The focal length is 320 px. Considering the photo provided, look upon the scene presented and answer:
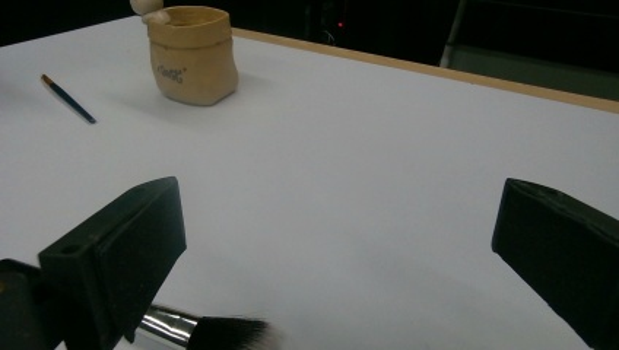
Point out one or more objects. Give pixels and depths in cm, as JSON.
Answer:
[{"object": "thin brush", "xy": [67, 99], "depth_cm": 32.2}, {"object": "cup", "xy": [193, 56], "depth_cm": 28.5}]

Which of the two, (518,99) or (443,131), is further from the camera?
(518,99)

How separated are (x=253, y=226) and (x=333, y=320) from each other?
0.247ft

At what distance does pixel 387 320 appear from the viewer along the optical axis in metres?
0.152

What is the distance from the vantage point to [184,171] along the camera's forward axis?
23.9cm

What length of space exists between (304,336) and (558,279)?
0.351 ft

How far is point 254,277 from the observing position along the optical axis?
16.9 centimetres

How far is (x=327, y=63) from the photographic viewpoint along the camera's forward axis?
0.415m

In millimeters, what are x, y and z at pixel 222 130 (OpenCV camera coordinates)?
(-77, -40, 284)

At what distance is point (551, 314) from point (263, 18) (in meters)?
1.574

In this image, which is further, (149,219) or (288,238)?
(288,238)

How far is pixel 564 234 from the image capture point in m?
0.071

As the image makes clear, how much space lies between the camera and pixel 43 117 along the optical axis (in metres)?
0.299

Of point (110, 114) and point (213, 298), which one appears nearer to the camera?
point (213, 298)

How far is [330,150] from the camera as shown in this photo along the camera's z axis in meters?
0.262

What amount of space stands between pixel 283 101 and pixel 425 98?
152 millimetres

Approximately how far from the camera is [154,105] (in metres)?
0.319

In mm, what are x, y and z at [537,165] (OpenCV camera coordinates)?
(182, -7, 250)
